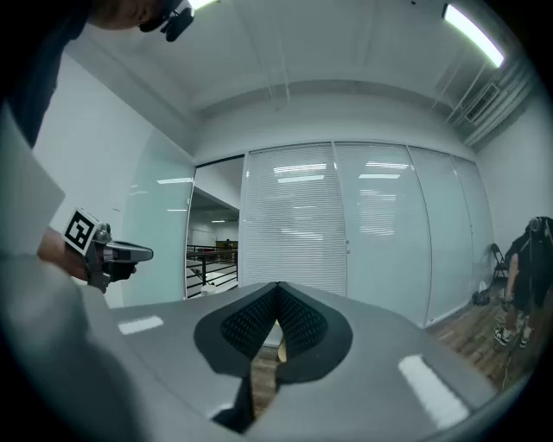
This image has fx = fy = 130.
Depth reading at pixel <389, 200>?
[a] 3.70m
[b] 1.21m
[c] 2.11m
[d] 0.69m

[b] 1.21m

Pixel <298, 157> and pixel <320, 264>: which is further from the camera?
[a] pixel <298, 157>
[b] pixel <320, 264>

[a] pixel <298, 157>

How far is pixel <389, 200> located from pixel <293, 263>?
[a] 1.29m
[b] 0.68m
[c] 4.69m
[d] 2.46m

[a] 1.29m

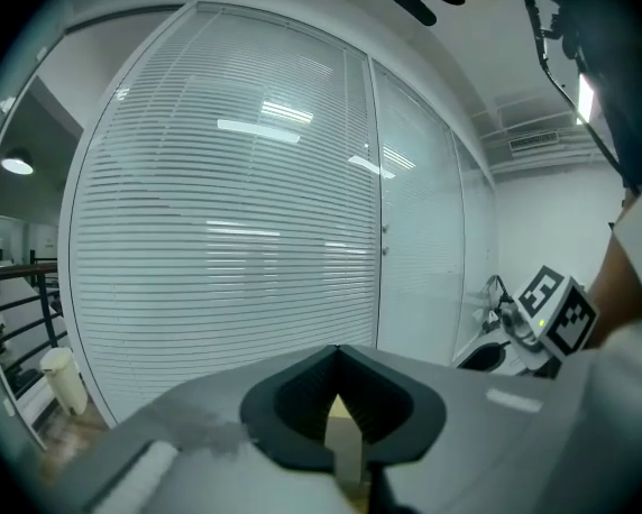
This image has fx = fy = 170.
Depth reading at pixel <249, 212>?
[a] 0.24m
[b] 0.13m
[c] 0.06m
[d] 0.47m

[d] 0.47m

Pixel <328, 177> and pixel <457, 250>: which is further from the camera?
[a] pixel <457, 250>
[b] pixel <328, 177>

[a] pixel <457, 250>

How far is pixel <328, 177> located from pixel <303, 147>?
[a] 0.03m
[b] 0.02m
[c] 0.07m
[d] 0.14m

[d] 0.14m

